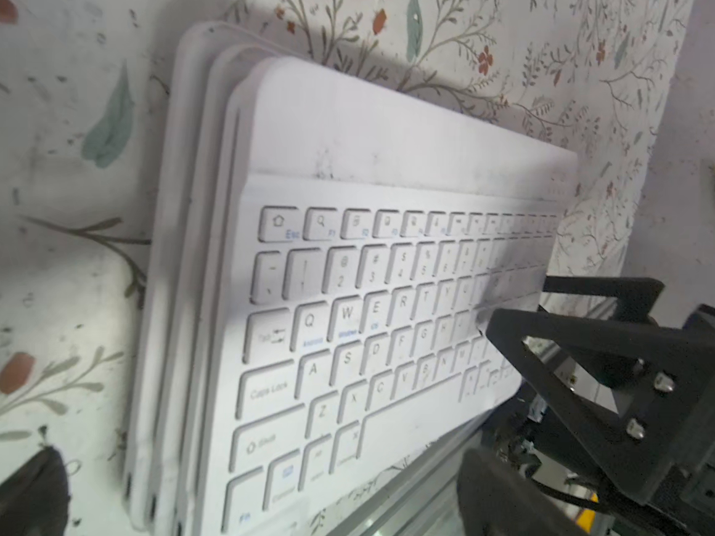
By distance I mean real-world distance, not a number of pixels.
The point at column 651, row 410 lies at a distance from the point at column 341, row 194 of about 15.7 centimetres.
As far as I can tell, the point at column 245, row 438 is 12.4 centimetres from the camera.
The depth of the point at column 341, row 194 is 12.9 centimetres.
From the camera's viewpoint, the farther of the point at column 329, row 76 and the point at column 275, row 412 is the point at column 275, row 412.
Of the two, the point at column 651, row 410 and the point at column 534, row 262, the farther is the point at column 534, row 262.
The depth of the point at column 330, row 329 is 14.2 centimetres.
